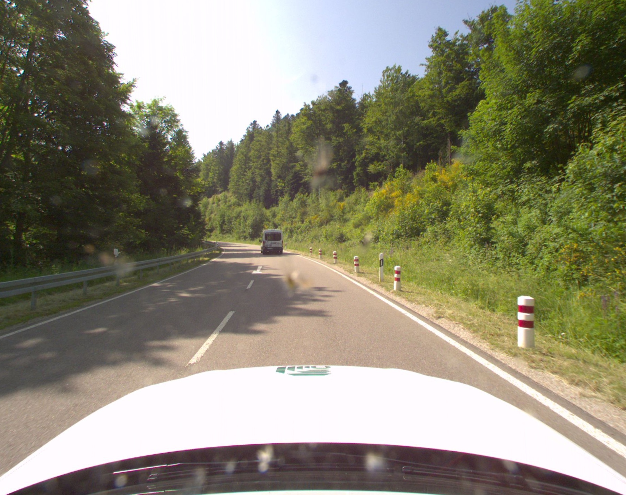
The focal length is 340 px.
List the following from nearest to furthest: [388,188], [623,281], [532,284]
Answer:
[623,281] < [532,284] < [388,188]

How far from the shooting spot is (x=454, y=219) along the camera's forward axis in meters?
17.9

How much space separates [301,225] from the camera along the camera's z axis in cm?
6101

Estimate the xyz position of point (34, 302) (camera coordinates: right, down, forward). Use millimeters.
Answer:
(-7529, 1464, 8766)

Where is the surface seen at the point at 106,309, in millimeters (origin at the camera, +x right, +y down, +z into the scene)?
(-4808, 1424, 7632)

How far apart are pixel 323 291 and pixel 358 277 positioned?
373 cm

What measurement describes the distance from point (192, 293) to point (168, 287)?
2034 mm

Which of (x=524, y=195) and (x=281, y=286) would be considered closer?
(x=281, y=286)

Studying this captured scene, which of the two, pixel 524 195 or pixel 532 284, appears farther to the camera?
pixel 524 195

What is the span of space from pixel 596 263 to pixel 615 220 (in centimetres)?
144

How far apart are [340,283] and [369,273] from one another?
3140 mm

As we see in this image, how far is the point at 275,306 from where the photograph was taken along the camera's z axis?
784 centimetres

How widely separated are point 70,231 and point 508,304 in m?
28.2

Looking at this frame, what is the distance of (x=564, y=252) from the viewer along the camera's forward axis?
7.91 metres

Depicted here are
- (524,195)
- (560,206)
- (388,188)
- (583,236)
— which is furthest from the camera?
(388,188)

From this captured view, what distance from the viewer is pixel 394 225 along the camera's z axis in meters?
25.2

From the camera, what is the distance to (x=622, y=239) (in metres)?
7.08

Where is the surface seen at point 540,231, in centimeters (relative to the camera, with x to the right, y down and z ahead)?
(671, -49, 1028)

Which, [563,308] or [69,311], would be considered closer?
[563,308]

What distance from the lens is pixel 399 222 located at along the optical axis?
21.6 metres

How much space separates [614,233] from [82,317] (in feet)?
37.4

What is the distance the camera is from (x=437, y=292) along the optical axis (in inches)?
418

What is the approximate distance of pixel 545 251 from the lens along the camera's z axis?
9.32 metres
